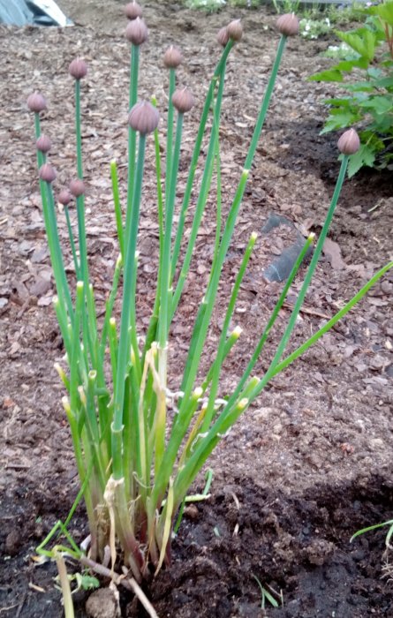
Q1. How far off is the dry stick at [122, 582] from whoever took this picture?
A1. Looks like 0.616m.

